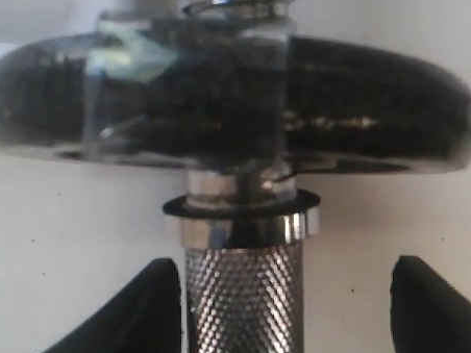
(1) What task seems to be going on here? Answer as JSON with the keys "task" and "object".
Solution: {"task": "lining up the gripper to grasp the bar", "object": "metal bar with a textured grip and a black disc"}
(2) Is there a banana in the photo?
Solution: No, there is no banana in the photo.
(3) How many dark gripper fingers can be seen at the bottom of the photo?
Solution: There are two dark gripper fingers at the bottom of the photo.
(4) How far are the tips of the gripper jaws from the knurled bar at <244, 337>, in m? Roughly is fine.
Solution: 0.02
